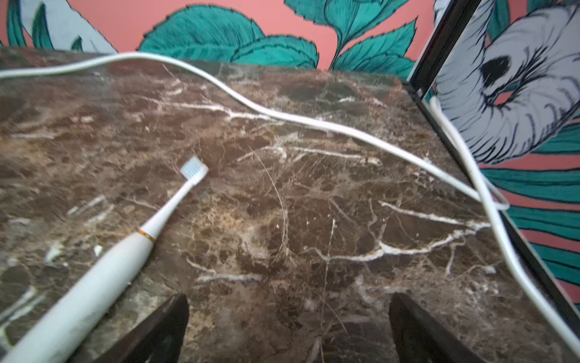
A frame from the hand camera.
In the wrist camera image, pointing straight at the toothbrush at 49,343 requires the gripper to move down.
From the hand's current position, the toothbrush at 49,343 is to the left.
